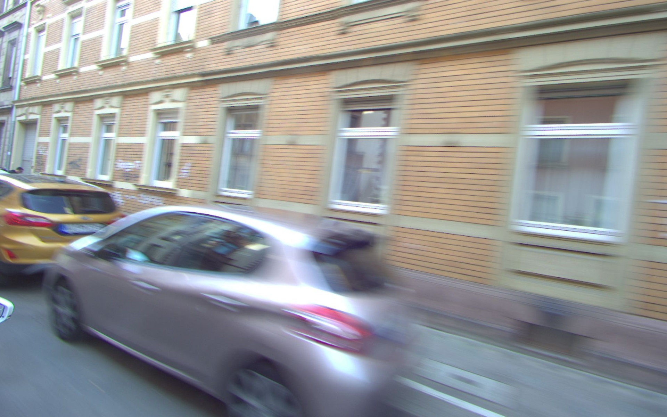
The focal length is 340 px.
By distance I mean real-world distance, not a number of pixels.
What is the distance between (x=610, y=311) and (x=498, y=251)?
54.0 inches

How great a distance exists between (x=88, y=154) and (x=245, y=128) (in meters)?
6.30

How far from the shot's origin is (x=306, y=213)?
21.3 ft

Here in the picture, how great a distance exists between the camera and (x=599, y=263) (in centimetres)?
422

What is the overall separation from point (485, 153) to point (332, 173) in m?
2.64

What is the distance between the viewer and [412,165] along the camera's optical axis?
18.1 ft

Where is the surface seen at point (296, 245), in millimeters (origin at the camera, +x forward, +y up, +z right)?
(2259, -176, -257)

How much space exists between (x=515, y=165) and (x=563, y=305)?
1.87 meters

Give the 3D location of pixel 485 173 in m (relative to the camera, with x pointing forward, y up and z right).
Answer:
(4.95, 0.62, 2.18)

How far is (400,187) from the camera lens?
5.56 meters

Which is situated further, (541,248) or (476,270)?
(476,270)

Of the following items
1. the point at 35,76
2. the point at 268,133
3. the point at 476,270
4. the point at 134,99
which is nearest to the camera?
the point at 476,270

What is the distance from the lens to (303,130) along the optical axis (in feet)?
21.8

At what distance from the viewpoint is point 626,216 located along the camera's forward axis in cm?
412

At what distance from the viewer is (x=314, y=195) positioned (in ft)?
21.0

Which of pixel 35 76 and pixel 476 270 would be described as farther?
pixel 35 76

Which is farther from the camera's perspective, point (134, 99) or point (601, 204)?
point (134, 99)

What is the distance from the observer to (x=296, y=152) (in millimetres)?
6698

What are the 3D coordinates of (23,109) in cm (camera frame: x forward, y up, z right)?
(1387, 419, -1263)

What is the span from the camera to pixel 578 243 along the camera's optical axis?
437 centimetres

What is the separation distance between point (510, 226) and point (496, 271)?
64 cm

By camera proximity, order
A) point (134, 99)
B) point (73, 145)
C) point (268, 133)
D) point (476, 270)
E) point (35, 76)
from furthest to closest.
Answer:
point (35, 76) > point (73, 145) > point (134, 99) > point (268, 133) > point (476, 270)

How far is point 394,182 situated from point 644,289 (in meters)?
3.38
